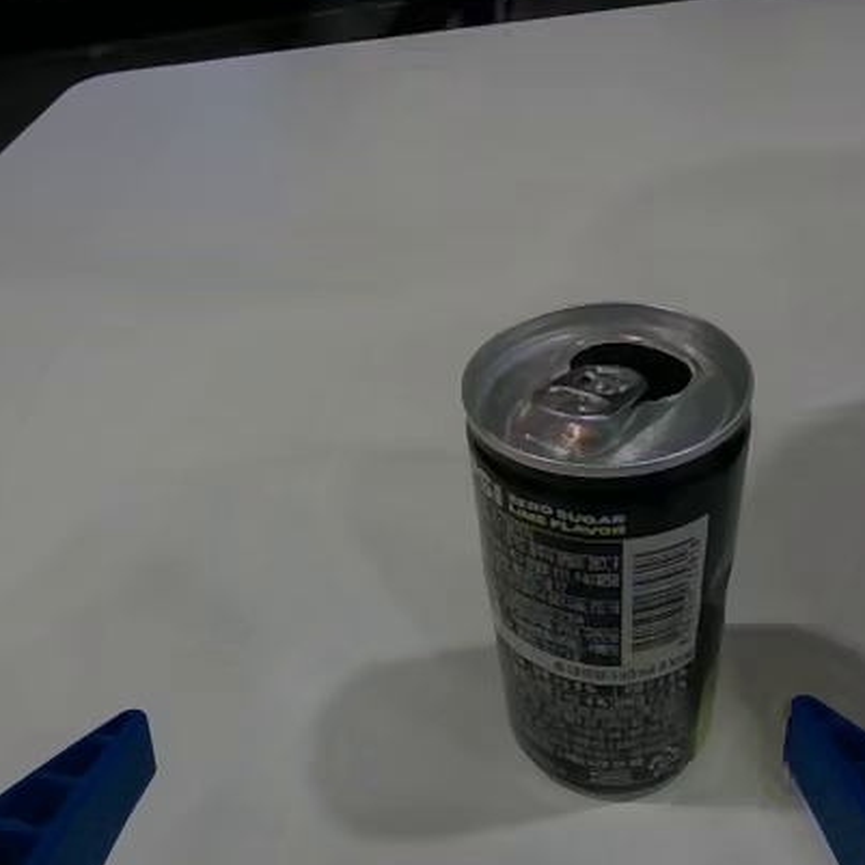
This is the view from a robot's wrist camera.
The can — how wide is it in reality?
48 mm
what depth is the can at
139 mm
